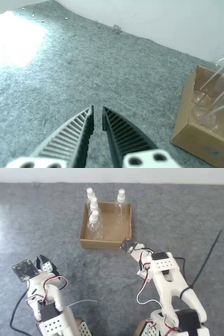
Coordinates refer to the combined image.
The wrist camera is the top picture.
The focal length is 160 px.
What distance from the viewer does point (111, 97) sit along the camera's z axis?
25.5 centimetres

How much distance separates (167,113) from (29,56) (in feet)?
0.845

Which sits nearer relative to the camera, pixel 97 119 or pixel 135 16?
pixel 97 119

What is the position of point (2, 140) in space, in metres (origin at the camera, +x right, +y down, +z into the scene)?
(-0.128, 0.064, 0.183)

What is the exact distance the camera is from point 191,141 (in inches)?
8.20

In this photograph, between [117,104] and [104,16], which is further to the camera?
[104,16]

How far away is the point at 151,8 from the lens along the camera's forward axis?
437 mm

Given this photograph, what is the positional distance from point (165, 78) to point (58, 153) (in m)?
0.267

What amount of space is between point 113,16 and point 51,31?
216 mm

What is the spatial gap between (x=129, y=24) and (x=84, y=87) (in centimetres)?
31.4

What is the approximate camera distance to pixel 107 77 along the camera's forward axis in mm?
283

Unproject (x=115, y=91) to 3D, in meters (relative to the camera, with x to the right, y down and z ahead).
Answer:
(0.007, 0.010, 0.264)

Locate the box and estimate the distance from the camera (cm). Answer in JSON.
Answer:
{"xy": [196, 130], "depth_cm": 19.5}

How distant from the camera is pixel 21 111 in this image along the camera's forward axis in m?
0.211

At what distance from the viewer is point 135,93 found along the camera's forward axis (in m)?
0.272

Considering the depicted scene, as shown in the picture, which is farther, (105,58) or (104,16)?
(104,16)

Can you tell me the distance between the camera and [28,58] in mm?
281

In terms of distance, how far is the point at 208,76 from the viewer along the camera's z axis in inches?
12.48
